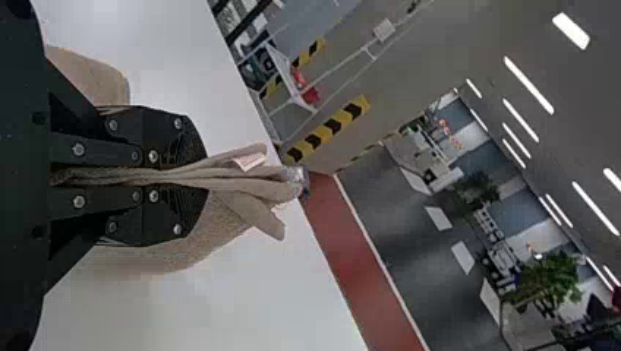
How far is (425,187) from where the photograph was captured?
7767 millimetres

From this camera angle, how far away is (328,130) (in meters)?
2.35

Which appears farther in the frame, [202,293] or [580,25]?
[580,25]

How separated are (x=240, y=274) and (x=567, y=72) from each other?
4.97 m

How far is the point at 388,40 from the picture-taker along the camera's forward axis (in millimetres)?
2167

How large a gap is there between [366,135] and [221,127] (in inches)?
87.50

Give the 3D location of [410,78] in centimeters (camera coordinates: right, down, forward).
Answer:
(65.4, -65.8, 217.2)

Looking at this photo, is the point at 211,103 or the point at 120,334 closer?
the point at 120,334

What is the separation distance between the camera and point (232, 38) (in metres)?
2.25

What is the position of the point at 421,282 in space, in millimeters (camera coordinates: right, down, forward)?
(1201, 1239, 3599)

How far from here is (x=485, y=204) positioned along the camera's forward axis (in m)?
12.17

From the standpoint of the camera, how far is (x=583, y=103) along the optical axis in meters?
4.09

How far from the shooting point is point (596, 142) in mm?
4508

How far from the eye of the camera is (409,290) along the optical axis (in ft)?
10.50

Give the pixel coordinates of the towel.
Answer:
(257, 186)

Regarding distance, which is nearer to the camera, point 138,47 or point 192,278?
point 192,278

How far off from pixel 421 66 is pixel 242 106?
1791mm

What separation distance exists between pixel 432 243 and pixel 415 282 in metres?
1.89
